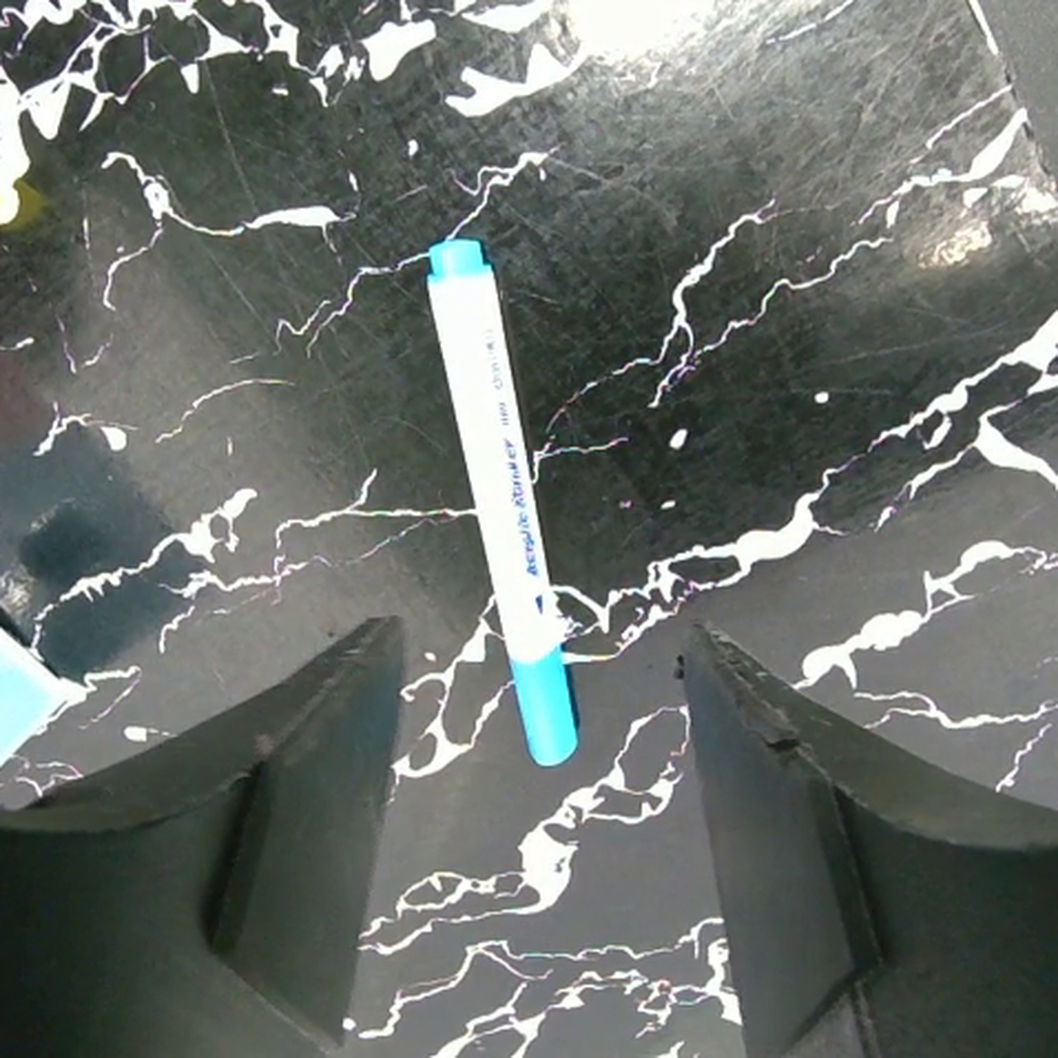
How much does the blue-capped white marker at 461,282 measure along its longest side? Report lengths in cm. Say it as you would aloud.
twelve centimetres

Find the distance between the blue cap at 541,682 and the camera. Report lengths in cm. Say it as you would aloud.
twenty centimetres

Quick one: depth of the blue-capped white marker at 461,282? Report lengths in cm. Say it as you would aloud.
seventeen centimetres

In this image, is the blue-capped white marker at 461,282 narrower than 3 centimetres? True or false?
true

